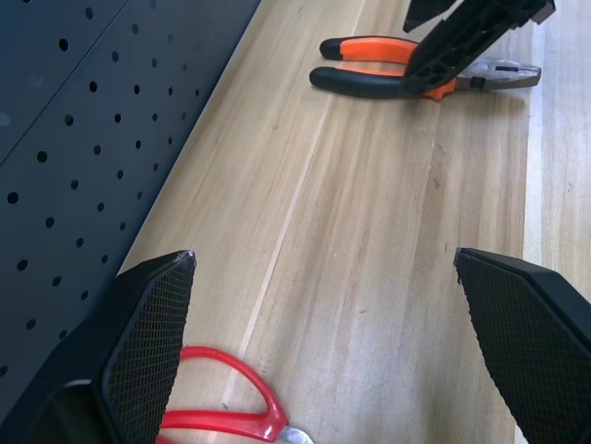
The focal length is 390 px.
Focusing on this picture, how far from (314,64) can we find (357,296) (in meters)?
0.190

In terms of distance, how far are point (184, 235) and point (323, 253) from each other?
0.093 metres

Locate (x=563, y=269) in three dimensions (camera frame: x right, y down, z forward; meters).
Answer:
(0.145, 0.026, 0.206)

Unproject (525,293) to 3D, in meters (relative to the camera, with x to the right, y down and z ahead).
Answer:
(0.045, 0.014, 0.074)

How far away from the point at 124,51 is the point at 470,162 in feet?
0.705

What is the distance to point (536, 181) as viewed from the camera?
23.0 cm

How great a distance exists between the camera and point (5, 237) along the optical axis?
6.75 inches

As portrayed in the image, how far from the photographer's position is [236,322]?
22.2 centimetres

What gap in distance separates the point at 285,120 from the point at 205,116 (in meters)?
0.063

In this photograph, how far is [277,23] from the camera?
1.102 ft

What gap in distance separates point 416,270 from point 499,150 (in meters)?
0.099

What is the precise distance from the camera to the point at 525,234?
0.711 feet

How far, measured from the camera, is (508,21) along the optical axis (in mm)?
181

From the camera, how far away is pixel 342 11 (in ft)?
1.093

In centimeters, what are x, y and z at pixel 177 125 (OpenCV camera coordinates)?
(-8.3, -6.8, 27.2)

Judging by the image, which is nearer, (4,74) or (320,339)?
(4,74)

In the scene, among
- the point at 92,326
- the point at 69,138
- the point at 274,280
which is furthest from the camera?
the point at 274,280

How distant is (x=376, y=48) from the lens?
0.954 feet

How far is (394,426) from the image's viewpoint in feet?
0.603

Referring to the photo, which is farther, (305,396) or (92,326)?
(305,396)

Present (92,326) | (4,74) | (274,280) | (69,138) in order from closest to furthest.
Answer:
(92,326), (4,74), (69,138), (274,280)

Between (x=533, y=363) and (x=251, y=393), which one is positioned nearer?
(x=533, y=363)

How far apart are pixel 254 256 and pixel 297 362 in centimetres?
6.9
